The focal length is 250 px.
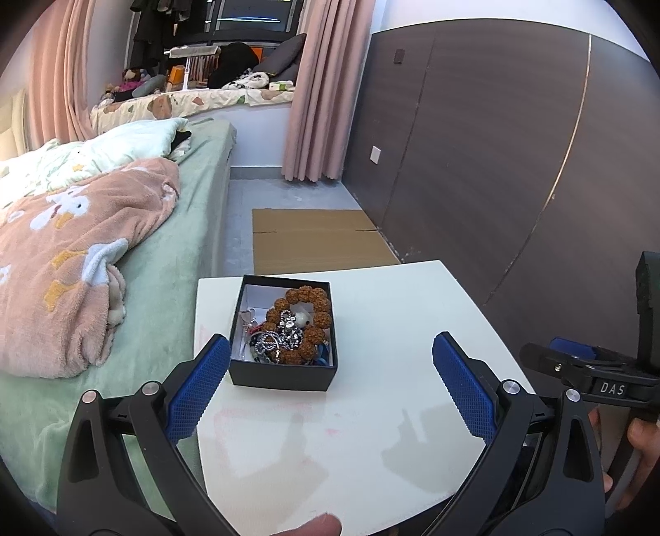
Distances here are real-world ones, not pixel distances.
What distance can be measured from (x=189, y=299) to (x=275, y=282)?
0.141 m

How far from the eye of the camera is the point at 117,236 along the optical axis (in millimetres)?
314

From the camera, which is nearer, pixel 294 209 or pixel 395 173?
pixel 395 173

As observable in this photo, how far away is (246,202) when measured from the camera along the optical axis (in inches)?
56.34

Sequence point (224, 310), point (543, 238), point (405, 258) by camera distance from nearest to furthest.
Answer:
point (224, 310) → point (543, 238) → point (405, 258)

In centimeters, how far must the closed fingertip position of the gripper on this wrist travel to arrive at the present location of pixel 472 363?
7.4

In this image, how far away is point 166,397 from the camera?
0.060 metres

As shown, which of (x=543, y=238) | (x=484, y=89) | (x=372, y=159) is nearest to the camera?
(x=543, y=238)

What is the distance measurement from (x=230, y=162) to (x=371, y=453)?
166.0 centimetres

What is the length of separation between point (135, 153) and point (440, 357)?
2.828ft

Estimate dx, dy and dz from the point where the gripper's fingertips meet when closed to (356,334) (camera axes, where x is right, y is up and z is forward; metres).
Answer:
(0.035, -0.057, 0.193)

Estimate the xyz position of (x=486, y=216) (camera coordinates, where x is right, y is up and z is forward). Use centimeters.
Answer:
(51.6, 16.0, 71.7)

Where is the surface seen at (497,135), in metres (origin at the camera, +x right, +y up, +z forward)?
(0.542, 0.421, 0.612)

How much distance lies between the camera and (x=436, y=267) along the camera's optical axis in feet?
1.520

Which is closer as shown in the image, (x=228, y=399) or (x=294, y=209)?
(x=228, y=399)

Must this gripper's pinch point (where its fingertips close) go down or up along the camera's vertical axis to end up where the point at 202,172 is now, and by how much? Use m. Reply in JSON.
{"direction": "up", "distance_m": 0.311}

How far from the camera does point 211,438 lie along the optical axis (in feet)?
0.608

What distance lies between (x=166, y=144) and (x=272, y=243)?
67.5 cm

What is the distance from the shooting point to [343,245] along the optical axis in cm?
124.7

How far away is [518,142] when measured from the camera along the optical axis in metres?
0.542

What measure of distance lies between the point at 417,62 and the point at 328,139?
2.715 feet

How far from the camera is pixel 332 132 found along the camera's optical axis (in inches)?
60.73

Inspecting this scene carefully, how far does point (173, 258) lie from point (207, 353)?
0.359 metres

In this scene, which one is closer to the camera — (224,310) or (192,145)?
(224,310)

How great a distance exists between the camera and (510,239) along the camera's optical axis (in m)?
0.630

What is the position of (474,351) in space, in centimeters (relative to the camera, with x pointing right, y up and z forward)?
(21.6, -13.0, 32.1)

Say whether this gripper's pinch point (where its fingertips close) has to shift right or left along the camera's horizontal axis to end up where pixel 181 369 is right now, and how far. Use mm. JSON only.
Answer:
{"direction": "left", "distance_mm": 54}
